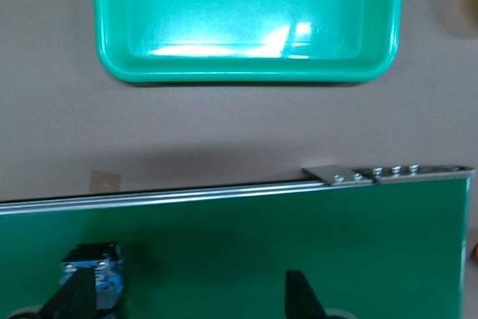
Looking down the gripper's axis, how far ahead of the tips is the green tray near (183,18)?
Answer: 5.6 in
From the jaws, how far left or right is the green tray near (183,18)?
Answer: left: 0.6 in
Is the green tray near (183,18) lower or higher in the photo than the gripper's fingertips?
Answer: higher
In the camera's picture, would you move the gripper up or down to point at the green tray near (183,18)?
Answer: up
